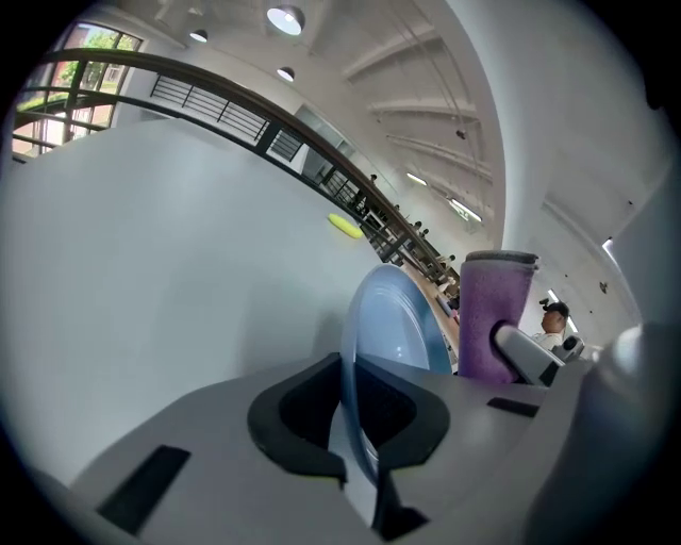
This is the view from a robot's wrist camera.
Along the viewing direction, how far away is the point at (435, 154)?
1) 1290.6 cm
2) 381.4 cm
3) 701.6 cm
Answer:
2
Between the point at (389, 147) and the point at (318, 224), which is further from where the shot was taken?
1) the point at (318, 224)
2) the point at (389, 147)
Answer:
2
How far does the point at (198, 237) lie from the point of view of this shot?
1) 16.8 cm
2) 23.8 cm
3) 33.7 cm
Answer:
1
